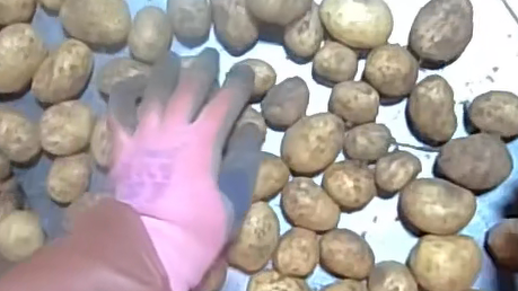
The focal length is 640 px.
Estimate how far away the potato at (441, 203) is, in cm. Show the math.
Edges: (398, 206), (476, 206)
Real size ≈ 5.7 cm
Size in pixels = 476 − 398 = 78 px
Depth = focal length × real size / size in pixels = 640 × 5.7 / 78 = 46.8 cm
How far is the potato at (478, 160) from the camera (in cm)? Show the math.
Edges: (434, 163), (512, 164)
Real size ≈ 5.7 cm
Size in pixels = √((512 − 434)² + (164 − 163)²) = 78 px
Depth = focal length × real size / size in pixels = 640 × 5.7 / 78 = 46.8 cm
